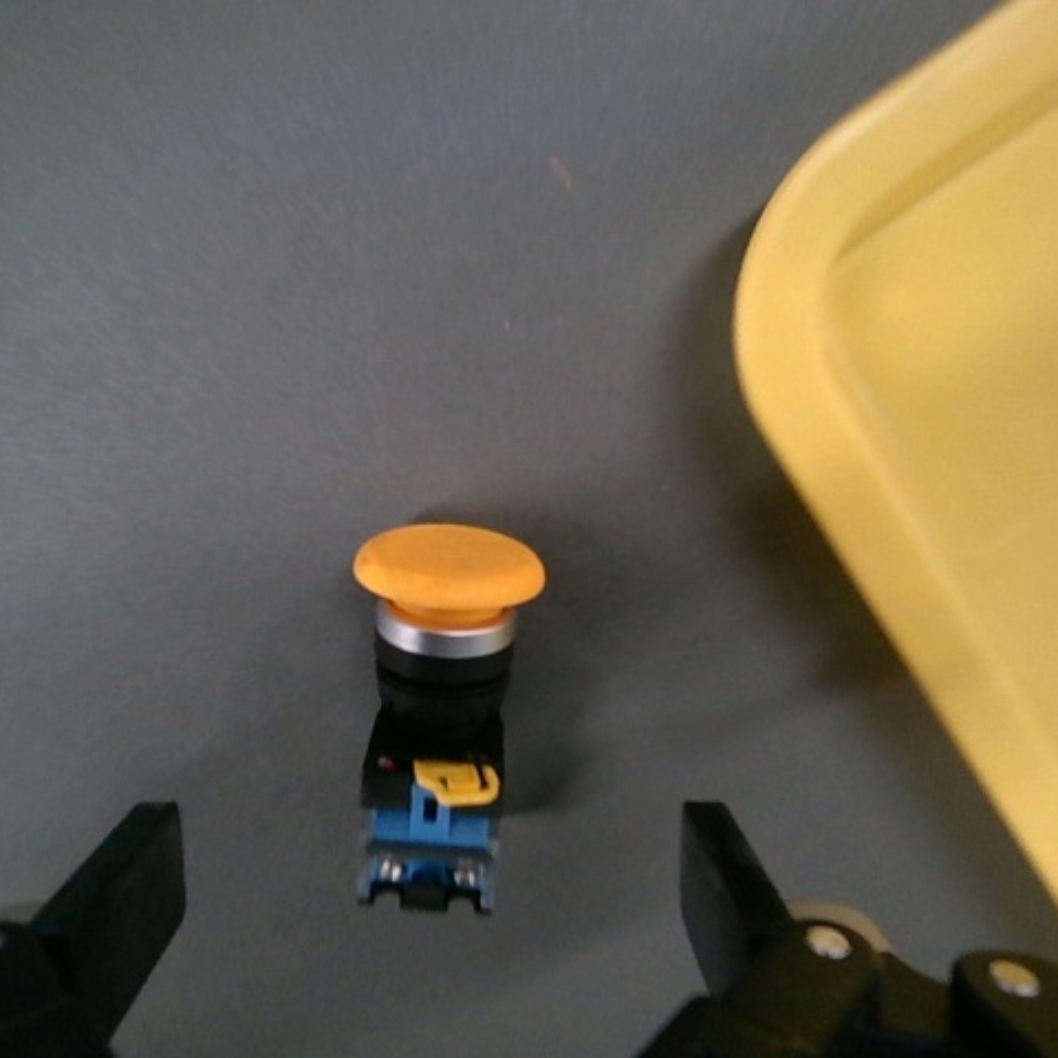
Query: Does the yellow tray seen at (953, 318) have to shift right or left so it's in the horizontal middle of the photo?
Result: left
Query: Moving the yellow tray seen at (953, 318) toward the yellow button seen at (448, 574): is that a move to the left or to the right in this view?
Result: left
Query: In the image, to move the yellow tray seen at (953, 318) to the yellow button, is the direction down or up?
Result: down
